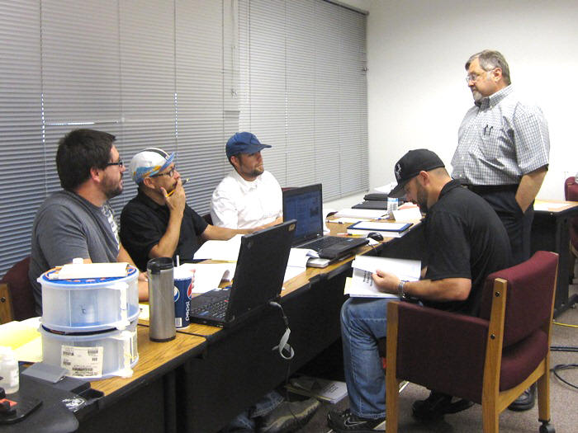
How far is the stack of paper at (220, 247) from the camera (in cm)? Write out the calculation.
Edge pixels: (194, 254), (238, 257)
Real size ≈ 20.1 cm
Size in the image = sqrt((238 - 194)^2 + (257 - 254)^2) = 44 px
Focal length ≈ 570 px
Depth = focal length * real size / size in the image = 570 * 20.1 / 44 = 260.4 cm
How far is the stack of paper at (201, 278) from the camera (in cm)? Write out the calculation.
Edge pixels: (174, 275), (233, 275)
Real size ≈ 22.8 cm
Size in the image = 233 - 174 = 59 px
Depth = focal length * real size / size in the image = 570 * 22.8 / 59 = 220.3 cm
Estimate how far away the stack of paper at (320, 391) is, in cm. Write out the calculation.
Edge pixels: (287, 385), (347, 394)
Real size ≈ 30.6 cm
Size in the image = sqrt((347 - 287)^2 + (394 - 385)^2) = 61 px
Depth = focal length * real size / size in the image = 570 * 30.6 / 61 = 285.9 cm
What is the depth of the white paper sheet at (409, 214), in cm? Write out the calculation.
Edge pixels: (393, 216), (421, 214)
Real size ≈ 18.6 cm
Size in the image = sqrt((421 - 393)^2 + (216 - 214)^2) = 28 px
Depth = focal length * real size / size in the image = 570 * 18.6 / 28 = 378.6 cm
